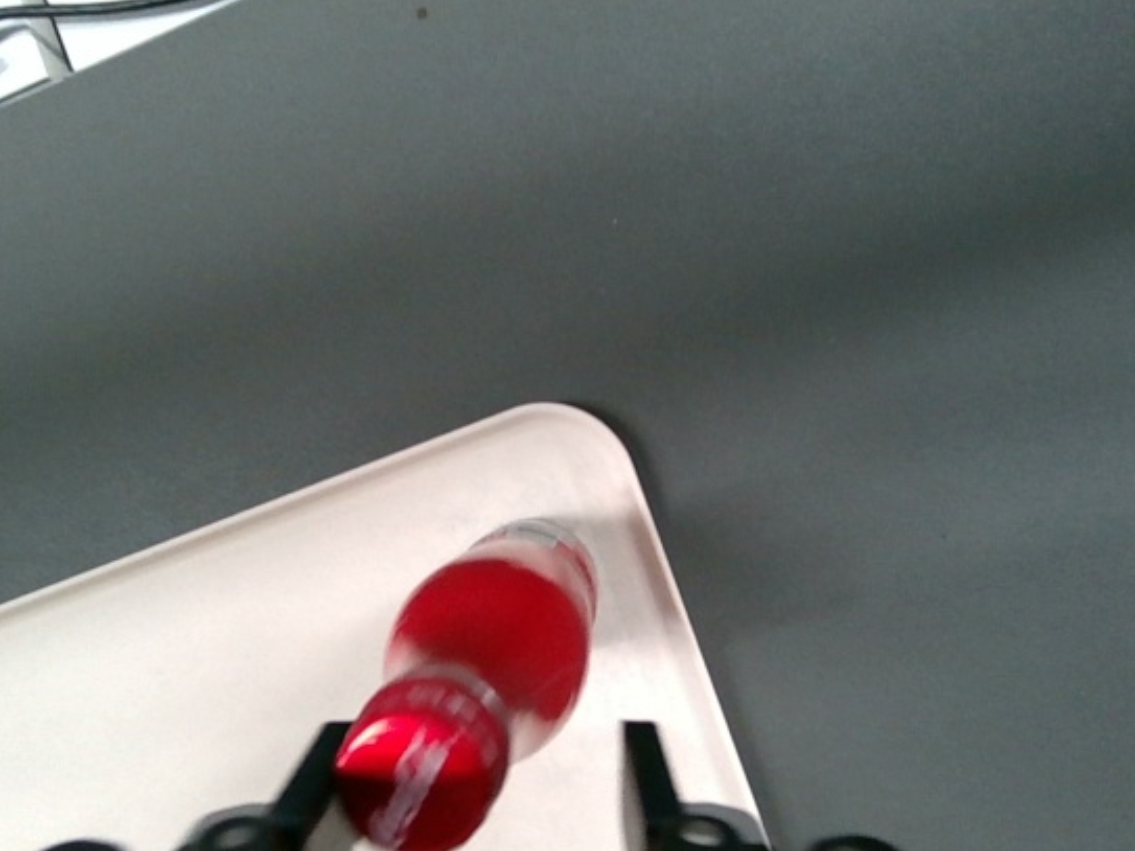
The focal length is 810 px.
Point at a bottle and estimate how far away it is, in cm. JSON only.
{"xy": [490, 640], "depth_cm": 16.5}
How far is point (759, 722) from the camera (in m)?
0.304
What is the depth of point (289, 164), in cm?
31.0
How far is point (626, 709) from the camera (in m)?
0.306
